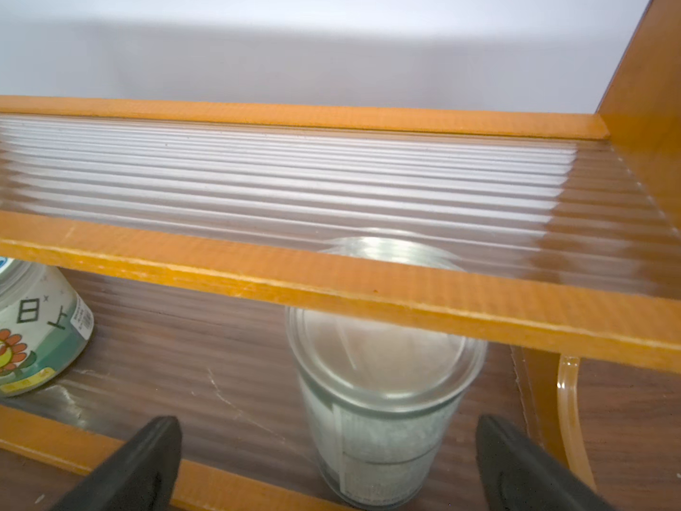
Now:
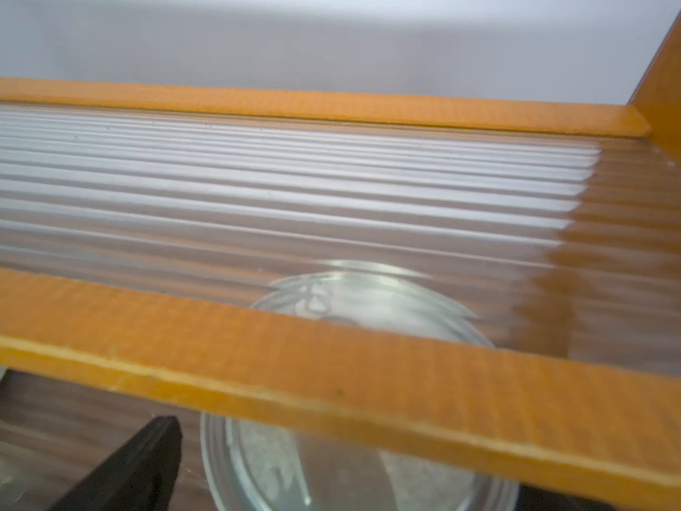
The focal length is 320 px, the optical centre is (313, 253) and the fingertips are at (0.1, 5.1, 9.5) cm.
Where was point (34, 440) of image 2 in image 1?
[116, 385]
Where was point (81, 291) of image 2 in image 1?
[208, 242]
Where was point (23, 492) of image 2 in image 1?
[112, 422]
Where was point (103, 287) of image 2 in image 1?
[221, 241]
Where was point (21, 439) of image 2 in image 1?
[107, 385]
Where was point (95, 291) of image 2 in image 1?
[216, 243]
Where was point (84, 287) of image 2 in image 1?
[209, 240]
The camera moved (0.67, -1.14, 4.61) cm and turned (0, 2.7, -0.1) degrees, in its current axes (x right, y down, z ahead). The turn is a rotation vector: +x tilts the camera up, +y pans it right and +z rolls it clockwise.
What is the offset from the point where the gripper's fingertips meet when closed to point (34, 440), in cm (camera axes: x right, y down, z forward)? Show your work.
Match in image 1: (116, 385)
Lens distortion: small
Without the rotation = (116, 385) rotated by (0, -2.7, 0.1) degrees = (94, 389)
Disparity in x = 94 - 34 = 60 px
Pixels from centre = 94 - 313 = -219 px
Depth = (focal length × move right - pixels from centre × move ahead) / disparity = (320 × 0.67 - (-219) × 4.61) / 60 = (214.4 - (-1009.59)) / 60 = 1223.99 / 60 = 20.4 cm
Right of the camera ≈ -18.0 cm
Down from the camera ≈ 11.2 cm
From the fingertips = (right, down, depth) - fingertips = (-18.0, 11.2, 20.4) - (0.1, 5.1, 9.5) = (-18.1, 6.1, 10.9) cm
Between the fingers? no
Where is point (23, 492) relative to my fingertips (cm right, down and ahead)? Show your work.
Match in image 1: (112, 422)
Lens distortion: small
Without the rotation = (112, 422) rotated by (0, -2.7, 0.1) degrees = (90, 427)
Disparity in x = 90 - 23 = 67 px
Pixels from centre = 90 - 313 = -223 px
Depth = (focal length × move right - pixels from centre × move ahead) / disparity = (320 × 0.67 - (-223) × 4.61) / 67 = (214.4 - (-1028.03)) / 67 = 1242.43 / 67 = 18.5 cm
Right of the camera ≈ -16.9 cm
Down from the camera ≈ 12.9 cm
From the fingertips = (right, down, depth) - fingertips = (-16.9, 12.9, 18.5) - (0.1, 5.1, 9.5) = (-17.0, 7.8, 9.0) cm
Between the fingers? no
